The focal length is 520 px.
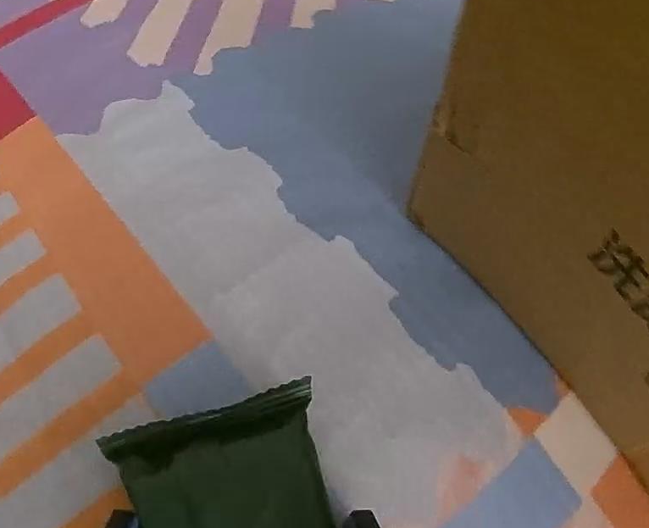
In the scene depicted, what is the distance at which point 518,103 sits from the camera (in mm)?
102

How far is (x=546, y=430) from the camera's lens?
0.134 metres

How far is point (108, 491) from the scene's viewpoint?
11.4 centimetres

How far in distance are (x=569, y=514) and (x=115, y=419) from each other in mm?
128

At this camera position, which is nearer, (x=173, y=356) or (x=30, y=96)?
(x=173, y=356)

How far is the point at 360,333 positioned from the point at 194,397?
48mm

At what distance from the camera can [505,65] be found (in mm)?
98

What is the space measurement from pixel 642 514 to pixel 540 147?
10.9cm

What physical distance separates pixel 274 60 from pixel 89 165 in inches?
3.39

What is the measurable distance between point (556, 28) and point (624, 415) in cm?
9.9

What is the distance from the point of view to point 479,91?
109 millimetres

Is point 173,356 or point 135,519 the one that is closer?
point 135,519

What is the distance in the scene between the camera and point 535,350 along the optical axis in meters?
0.146

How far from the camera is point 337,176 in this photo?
173mm

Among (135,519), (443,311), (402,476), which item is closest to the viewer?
(135,519)

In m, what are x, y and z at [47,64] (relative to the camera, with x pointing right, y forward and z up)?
(-0.119, 0.202, 0.098)

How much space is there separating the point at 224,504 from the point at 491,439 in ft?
0.242

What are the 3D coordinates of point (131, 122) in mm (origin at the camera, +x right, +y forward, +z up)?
(-69, 181, 55)

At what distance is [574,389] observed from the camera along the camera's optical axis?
0.454 ft

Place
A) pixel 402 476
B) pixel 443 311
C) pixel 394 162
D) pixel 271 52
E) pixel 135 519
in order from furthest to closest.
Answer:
pixel 271 52, pixel 394 162, pixel 443 311, pixel 402 476, pixel 135 519

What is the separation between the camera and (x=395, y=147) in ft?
0.599

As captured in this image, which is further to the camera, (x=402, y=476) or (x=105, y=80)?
(x=105, y=80)

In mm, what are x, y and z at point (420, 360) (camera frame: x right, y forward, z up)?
(27, 141, -26)
